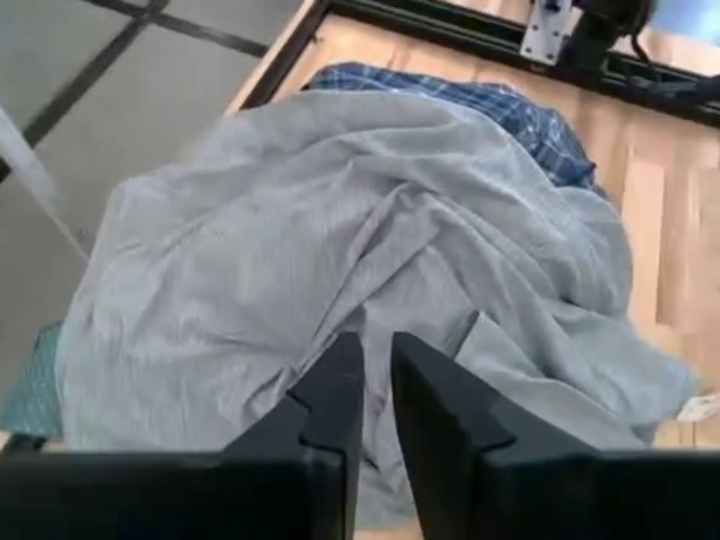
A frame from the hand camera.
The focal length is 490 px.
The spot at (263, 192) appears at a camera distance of 463 millimeters.
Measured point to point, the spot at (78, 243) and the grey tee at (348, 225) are 566 millimeters apart.
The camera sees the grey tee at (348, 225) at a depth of 402 millimeters.
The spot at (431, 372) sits 84 millimeters from the camera.
